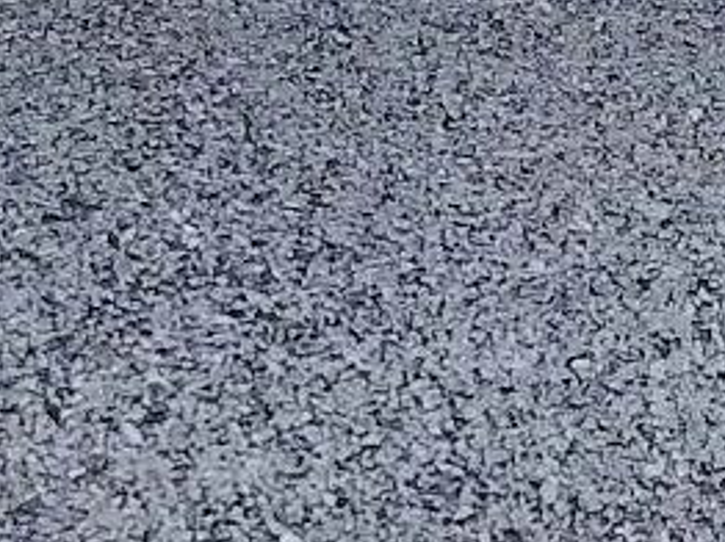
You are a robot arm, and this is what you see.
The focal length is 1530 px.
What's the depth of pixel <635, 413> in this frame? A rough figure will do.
I'd estimate 0.19 m.
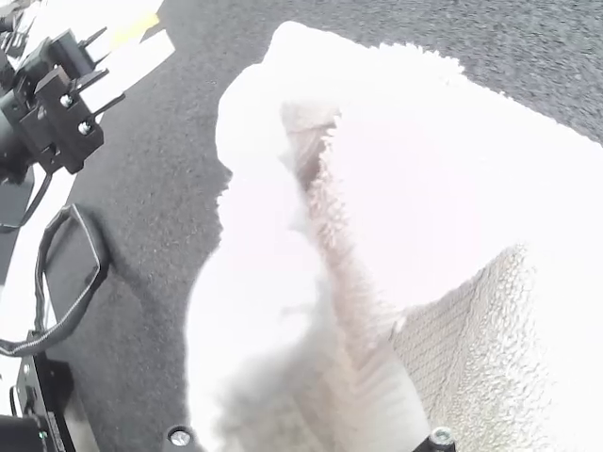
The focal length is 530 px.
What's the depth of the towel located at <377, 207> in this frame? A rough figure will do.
I'd estimate 0.19 m.
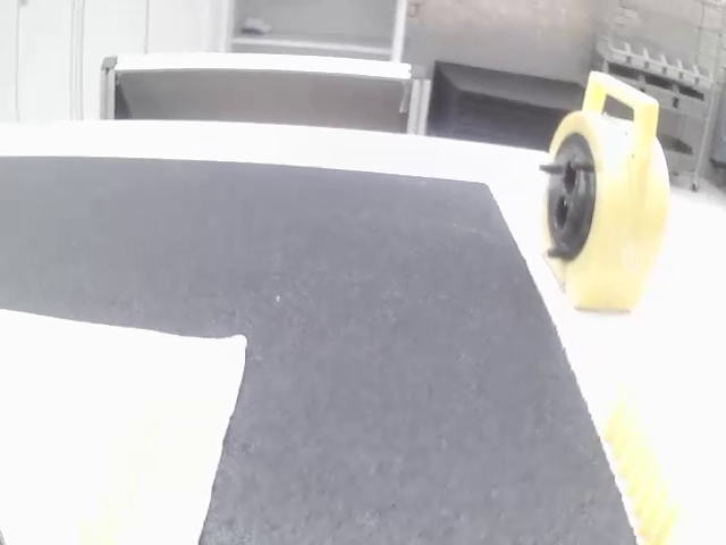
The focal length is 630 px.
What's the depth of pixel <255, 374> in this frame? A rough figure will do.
I'd estimate 0.45 m.
